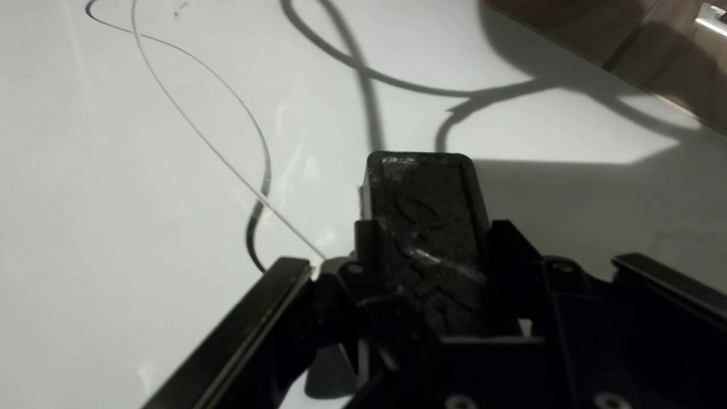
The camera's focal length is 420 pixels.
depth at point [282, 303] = 10 cm
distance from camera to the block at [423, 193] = 18 cm
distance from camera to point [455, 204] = 18 cm
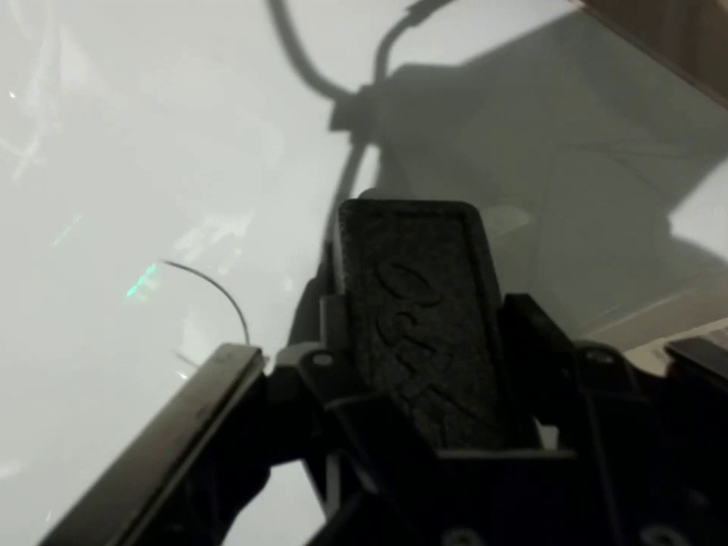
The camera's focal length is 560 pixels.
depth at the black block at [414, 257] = 17 cm
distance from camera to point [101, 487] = 8 cm
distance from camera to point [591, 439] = 10 cm
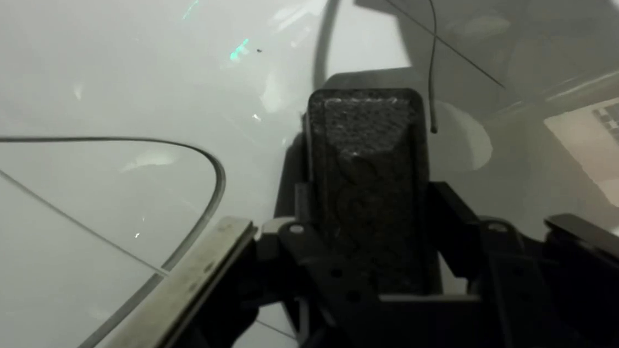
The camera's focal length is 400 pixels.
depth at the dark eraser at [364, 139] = 16 cm
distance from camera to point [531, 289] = 9 cm
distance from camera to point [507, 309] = 8 cm
